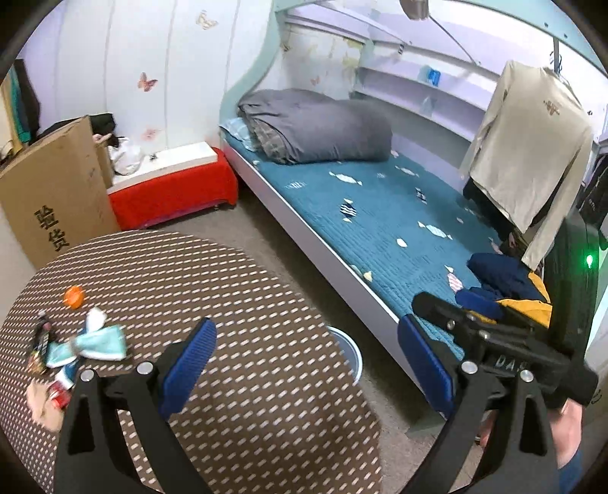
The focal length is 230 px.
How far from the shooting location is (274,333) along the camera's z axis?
0.227m

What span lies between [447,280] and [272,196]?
79.2cm

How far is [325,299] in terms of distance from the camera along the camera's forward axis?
1.105 metres

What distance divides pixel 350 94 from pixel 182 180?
5.212 feet

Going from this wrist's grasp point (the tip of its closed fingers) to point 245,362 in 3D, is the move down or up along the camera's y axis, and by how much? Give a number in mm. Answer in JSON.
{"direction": "down", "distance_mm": 69}

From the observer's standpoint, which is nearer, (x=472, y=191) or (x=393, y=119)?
(x=472, y=191)

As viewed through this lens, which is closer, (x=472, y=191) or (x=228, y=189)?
(x=472, y=191)

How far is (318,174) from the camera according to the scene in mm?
1110

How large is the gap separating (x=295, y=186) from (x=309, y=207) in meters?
0.154

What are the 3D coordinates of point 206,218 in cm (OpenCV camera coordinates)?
(-63.2, -22.3, 139.1)

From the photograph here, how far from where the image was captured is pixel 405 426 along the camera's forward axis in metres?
0.700

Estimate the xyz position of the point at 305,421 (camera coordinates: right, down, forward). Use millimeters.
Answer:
(0, 148, 167)

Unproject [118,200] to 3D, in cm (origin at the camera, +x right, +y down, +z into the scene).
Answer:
(-99.8, -28.1, 92.8)

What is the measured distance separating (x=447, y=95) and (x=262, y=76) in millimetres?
1261

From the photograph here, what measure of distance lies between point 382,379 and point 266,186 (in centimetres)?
100.0

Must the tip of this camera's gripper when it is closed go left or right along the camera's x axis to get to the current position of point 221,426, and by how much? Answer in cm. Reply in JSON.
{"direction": "left", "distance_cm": 7.2}

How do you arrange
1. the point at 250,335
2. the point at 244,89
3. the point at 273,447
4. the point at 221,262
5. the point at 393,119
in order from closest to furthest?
the point at 273,447 < the point at 250,335 < the point at 221,262 < the point at 244,89 < the point at 393,119

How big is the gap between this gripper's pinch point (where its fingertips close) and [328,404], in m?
0.118

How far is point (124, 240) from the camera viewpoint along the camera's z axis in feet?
0.904

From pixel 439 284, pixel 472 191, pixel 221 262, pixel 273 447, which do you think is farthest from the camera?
pixel 472 191

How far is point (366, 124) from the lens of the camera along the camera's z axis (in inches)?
47.44

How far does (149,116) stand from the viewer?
3.338 feet

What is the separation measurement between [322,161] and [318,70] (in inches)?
36.24

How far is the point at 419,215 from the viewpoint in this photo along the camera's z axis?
993mm

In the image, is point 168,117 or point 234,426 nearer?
point 234,426

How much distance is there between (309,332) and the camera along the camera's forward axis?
0.234 meters

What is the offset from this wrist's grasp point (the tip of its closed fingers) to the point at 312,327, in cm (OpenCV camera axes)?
(0.8, 4.4, 10.9)
